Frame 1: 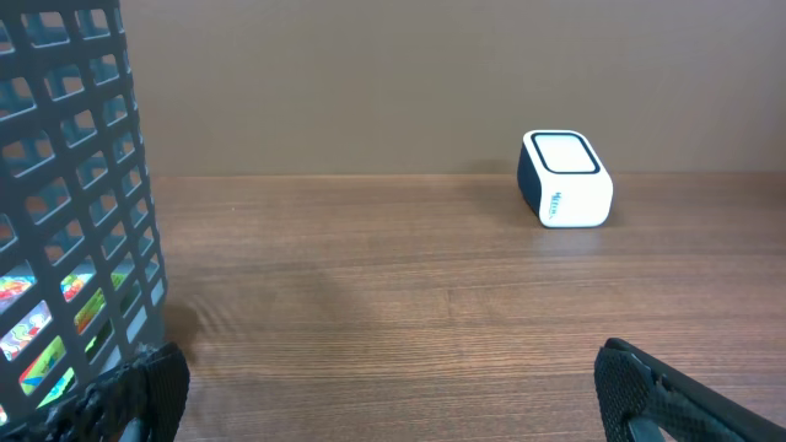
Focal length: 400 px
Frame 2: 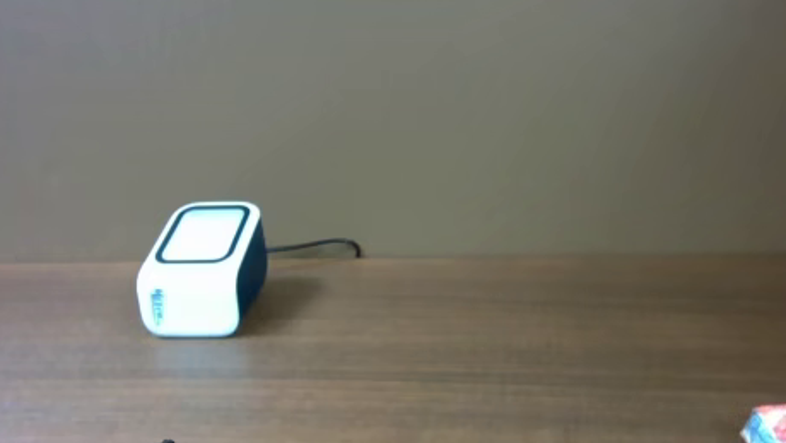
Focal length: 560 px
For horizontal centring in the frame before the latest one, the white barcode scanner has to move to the left.
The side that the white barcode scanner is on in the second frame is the left.
